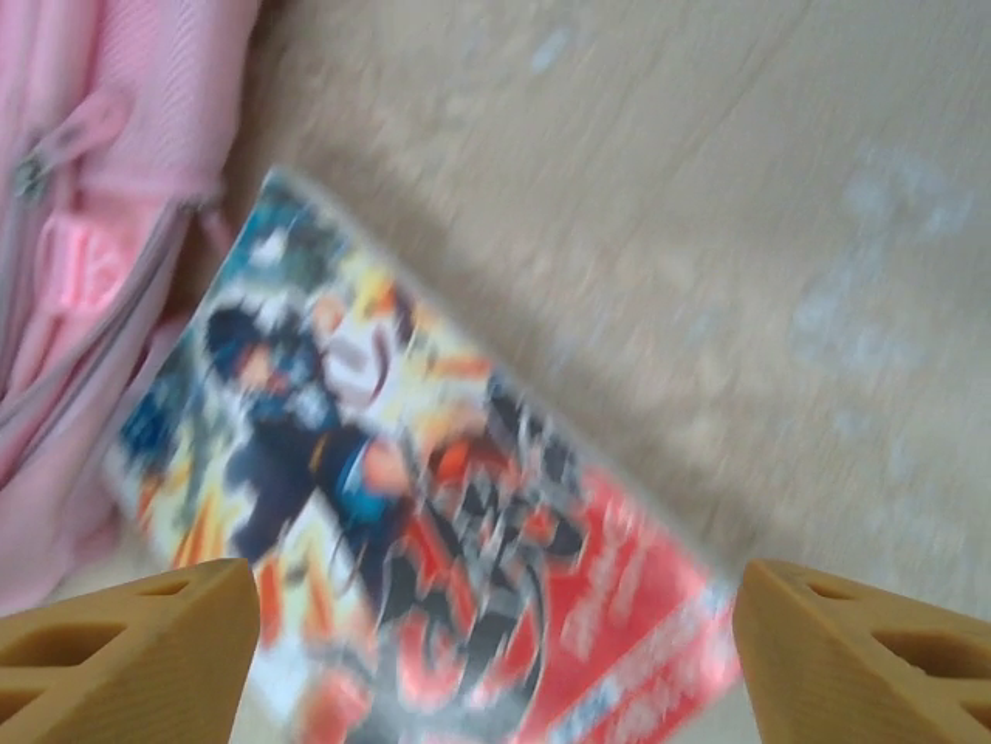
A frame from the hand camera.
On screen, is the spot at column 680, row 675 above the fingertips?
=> no
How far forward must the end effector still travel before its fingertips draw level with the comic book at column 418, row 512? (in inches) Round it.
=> 3
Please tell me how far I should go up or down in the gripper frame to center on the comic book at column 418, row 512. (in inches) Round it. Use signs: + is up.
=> -2
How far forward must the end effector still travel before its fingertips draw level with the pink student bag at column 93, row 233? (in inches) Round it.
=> 5
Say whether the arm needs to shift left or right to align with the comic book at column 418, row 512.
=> left
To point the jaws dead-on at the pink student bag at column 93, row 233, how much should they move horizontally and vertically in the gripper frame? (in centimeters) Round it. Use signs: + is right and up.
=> (-14, 2)
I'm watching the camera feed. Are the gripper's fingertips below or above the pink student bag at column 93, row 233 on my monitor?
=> below
